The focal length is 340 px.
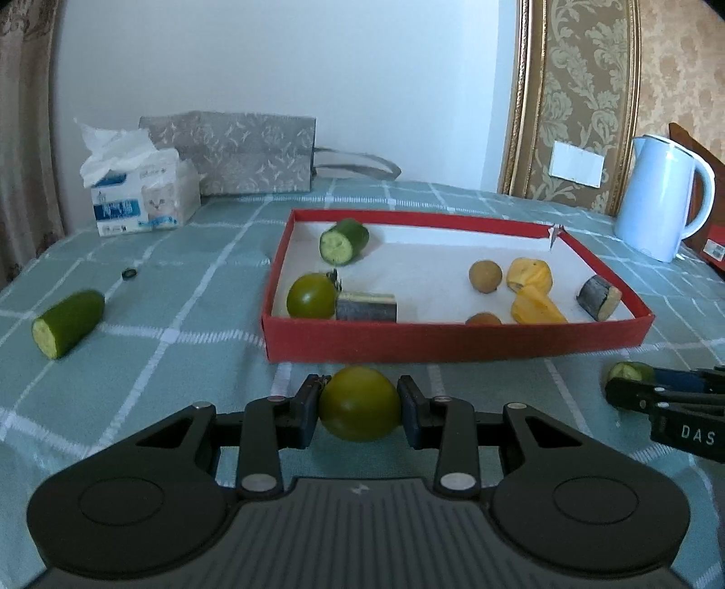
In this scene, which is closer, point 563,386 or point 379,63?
point 563,386

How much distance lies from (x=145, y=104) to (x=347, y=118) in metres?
0.527

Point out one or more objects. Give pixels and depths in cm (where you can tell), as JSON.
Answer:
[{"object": "green checked tablecloth", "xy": [181, 363], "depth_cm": 18.8}, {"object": "red tray", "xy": [453, 340], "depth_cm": 19.4}, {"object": "small dark ring", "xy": [129, 273]}, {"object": "tissue box", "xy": [144, 199], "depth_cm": 33.4}, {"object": "grey bag", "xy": [235, 153], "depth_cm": 44.7}, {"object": "round green tomato", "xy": [359, 403], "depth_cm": 12.6}]

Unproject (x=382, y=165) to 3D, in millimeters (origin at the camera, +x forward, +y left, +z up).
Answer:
(585, -40, 251)

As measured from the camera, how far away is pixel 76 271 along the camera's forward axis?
267 mm

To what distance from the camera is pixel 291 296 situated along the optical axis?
0.213 m

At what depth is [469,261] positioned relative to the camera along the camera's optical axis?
0.328 meters

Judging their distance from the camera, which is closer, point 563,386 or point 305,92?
point 563,386

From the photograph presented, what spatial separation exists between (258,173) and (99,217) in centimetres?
24.1

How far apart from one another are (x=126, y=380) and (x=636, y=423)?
0.330 metres

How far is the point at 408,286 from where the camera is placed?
11.01 inches

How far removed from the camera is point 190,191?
15.36 inches

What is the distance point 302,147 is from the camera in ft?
1.529

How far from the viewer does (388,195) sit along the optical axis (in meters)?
0.517

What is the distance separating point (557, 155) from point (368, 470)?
819 millimetres

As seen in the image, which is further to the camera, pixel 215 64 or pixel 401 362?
pixel 215 64

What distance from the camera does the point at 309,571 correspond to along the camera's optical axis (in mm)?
38

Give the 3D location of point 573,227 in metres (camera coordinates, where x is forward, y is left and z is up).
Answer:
(0.511, -0.383, 0.135)
